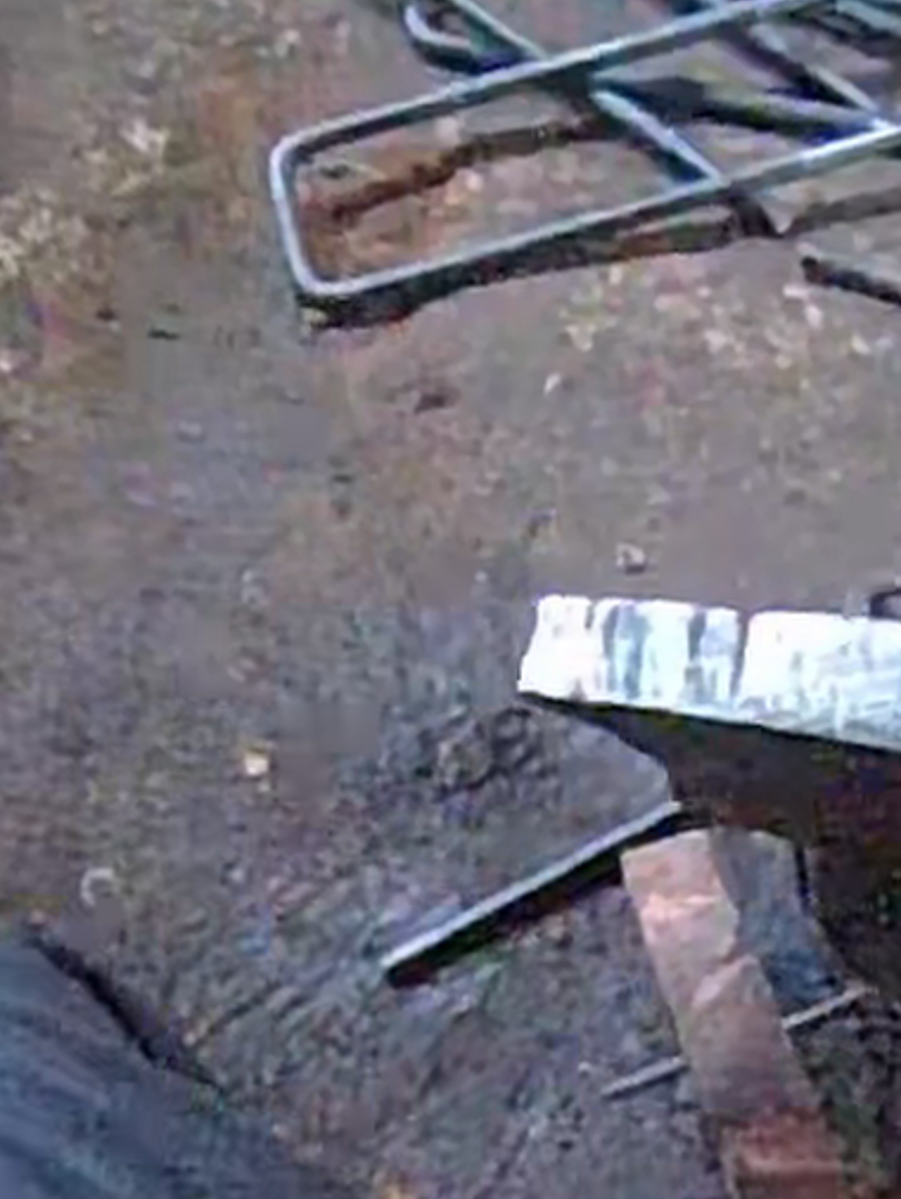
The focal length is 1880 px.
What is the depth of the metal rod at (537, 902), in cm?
89.6
